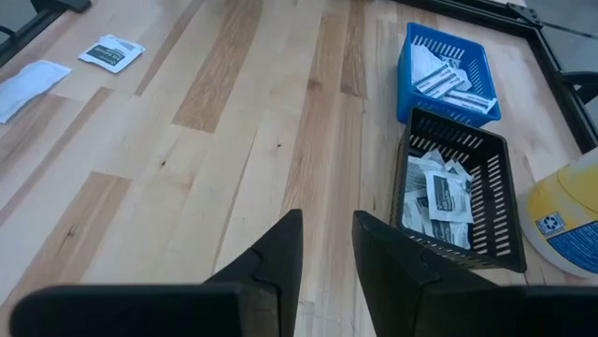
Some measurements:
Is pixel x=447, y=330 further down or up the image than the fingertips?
Down
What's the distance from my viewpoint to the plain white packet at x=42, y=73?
About 317 millimetres
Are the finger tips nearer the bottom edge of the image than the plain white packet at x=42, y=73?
Yes
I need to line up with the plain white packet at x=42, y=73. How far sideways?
283 millimetres to the left
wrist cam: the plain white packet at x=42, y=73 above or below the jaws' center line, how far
41 millimetres up
